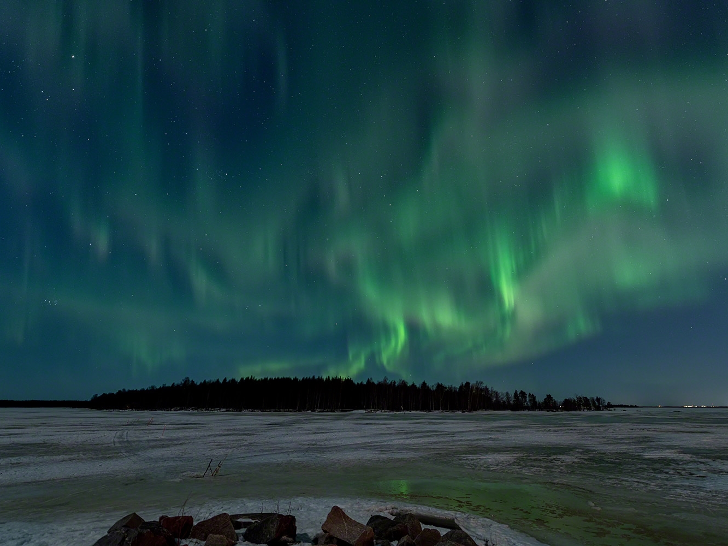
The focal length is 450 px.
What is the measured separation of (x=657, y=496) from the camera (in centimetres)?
1392

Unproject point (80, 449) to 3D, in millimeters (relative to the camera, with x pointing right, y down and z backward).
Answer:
(-16115, 10155, -25413)

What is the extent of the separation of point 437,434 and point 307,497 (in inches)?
1056

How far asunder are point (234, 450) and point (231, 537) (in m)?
17.3

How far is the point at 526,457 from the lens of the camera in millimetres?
22585

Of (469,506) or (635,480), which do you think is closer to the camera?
(469,506)

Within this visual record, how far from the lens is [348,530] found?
8.93 metres

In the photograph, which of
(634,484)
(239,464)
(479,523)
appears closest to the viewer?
(479,523)

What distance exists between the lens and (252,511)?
11.5m

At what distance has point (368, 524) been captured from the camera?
980 cm

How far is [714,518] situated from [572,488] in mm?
4118

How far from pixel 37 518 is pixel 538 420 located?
77.3 m

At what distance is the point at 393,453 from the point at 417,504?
1197 centimetres

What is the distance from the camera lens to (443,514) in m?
11.3

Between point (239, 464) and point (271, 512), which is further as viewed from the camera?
point (239, 464)

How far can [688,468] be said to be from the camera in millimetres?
19599

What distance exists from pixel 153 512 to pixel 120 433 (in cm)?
3082

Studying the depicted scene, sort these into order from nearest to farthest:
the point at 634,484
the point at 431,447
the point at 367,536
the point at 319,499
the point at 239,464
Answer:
the point at 367,536
the point at 319,499
the point at 634,484
the point at 239,464
the point at 431,447

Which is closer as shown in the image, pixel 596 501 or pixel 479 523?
pixel 479 523

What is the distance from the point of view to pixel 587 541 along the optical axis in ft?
31.5

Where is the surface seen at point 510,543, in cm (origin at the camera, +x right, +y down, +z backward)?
(309, 573, -933)

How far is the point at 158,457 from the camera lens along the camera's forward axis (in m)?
22.2

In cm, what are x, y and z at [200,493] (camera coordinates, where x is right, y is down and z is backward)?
(-503, 685, -1371)
